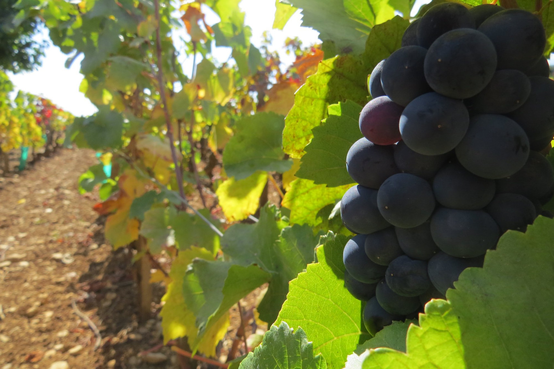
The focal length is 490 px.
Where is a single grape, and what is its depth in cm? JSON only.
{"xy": [460, 63], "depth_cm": 10.3}
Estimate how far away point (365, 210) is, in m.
0.114
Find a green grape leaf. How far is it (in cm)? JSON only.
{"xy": [338, 84], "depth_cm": 13.9}
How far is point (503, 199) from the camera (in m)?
0.107
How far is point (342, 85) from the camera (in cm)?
13.9
